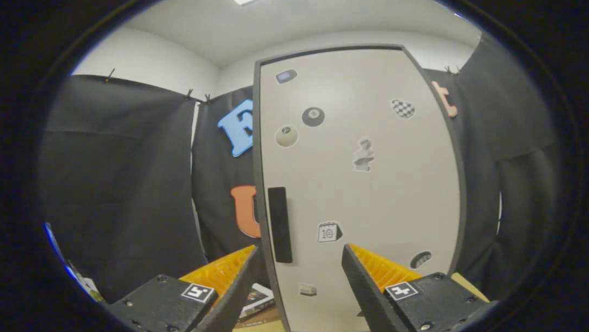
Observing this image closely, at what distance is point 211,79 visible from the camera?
62.05 inches

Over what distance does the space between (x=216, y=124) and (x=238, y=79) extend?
722mm

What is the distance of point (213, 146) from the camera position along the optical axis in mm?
1164

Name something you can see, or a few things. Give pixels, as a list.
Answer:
- black vertical handle (280, 224)
- pale door (378, 198)
- shoe cabinet (357, 187)

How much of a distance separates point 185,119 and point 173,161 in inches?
15.76

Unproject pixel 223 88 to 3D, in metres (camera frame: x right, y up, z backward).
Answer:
(-0.747, 0.956, -1.571)

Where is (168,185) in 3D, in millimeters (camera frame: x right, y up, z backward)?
(-784, -123, -878)

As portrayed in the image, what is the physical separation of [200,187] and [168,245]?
0.516 m

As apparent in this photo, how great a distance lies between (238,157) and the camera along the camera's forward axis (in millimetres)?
1090

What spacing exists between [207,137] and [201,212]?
61.8cm

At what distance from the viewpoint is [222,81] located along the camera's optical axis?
1612 millimetres

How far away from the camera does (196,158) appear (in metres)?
1.114

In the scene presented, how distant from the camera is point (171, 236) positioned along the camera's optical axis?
768 millimetres

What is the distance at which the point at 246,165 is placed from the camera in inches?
41.92

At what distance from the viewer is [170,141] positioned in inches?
37.63
